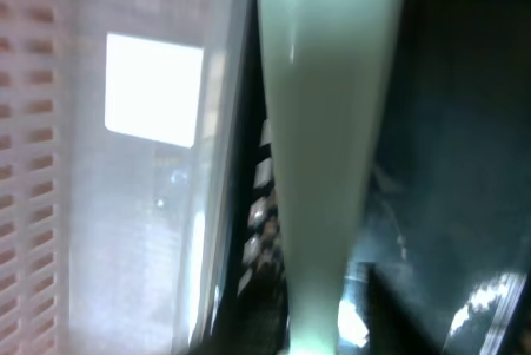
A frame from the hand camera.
Question: Relative to the gripper, how far over to the left or right is the white basket at (51, 177) in millimeters? Answer in JSON. Use signs: + is left.
Answer: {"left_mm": 140}

Question: Which way to the black basket at (486, 177) from the tool tip, left or right? Answer in JSON.
Answer: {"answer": "right"}

Question: How deep is the black basket at (486, 177) relative to the fingertips, in the gripper's pointing direction in millimeters? Answer in JSON.
Answer: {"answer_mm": 73}

Question: How far should the end effector advance along its axis to be level with the white basket at (51, 177) in millimeters? Answer in JSON.
Answer: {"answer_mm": 101}

